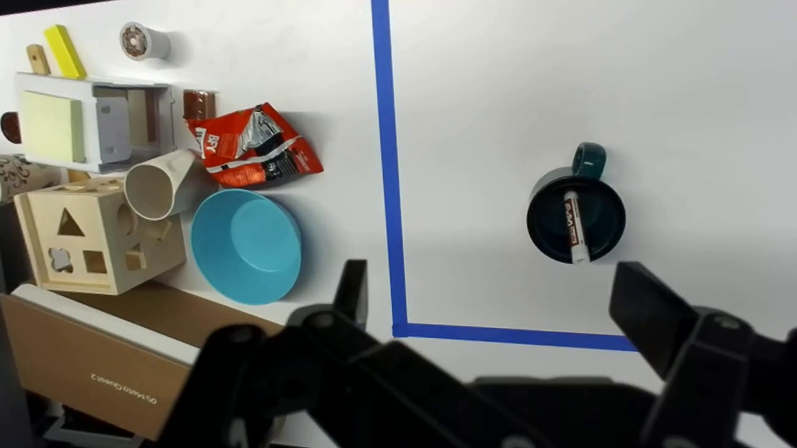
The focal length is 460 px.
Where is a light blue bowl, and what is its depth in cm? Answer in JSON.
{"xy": [264, 239], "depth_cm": 72.2}
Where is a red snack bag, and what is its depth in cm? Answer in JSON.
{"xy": [256, 146], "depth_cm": 61.2}
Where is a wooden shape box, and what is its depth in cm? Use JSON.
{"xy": [93, 236], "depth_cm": 65.2}
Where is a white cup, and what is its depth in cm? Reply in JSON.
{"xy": [152, 186], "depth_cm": 67.2}
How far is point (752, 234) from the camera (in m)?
0.550
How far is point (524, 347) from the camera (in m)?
0.665
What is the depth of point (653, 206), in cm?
56.8
